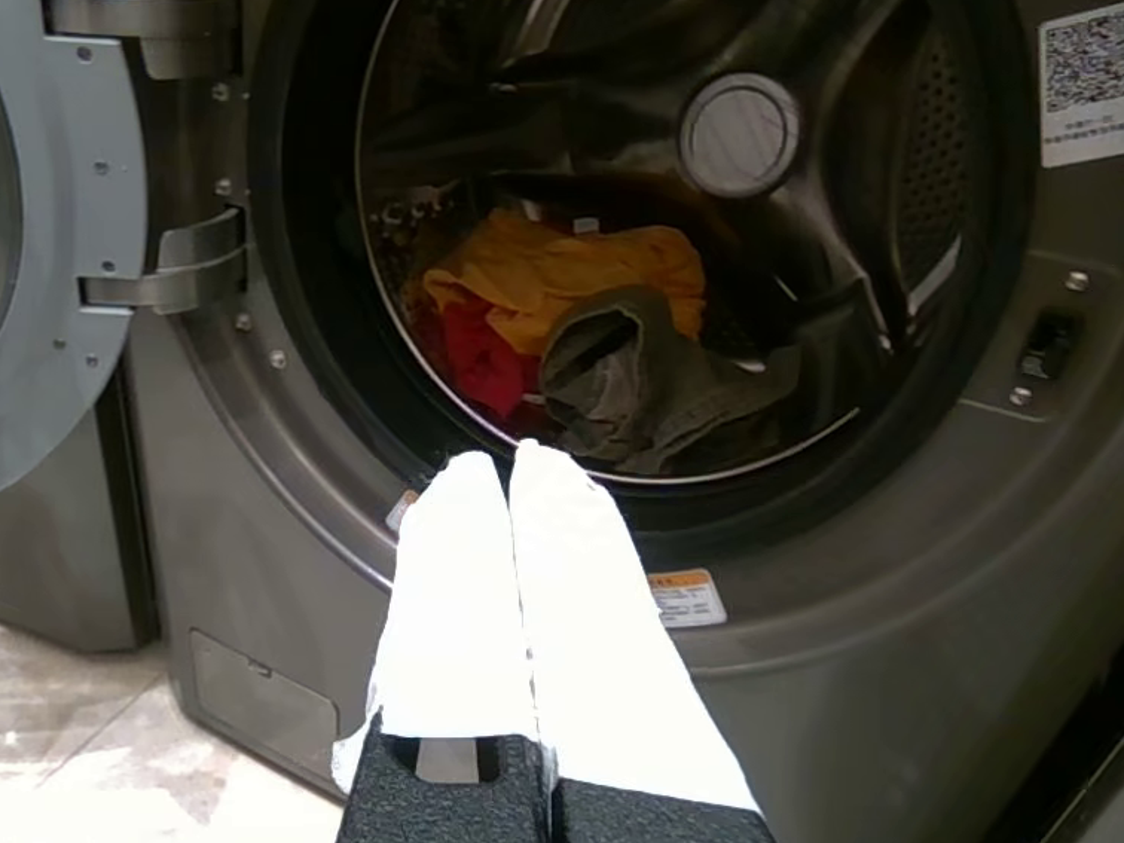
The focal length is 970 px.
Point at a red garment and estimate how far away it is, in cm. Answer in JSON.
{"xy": [491, 372], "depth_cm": 88.3}
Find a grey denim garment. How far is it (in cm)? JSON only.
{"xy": [650, 399], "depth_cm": 81.8}
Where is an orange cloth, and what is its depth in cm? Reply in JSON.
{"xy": [531, 268], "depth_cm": 91.7}
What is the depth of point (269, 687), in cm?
83.6
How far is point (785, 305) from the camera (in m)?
0.94
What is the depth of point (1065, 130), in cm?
42.4
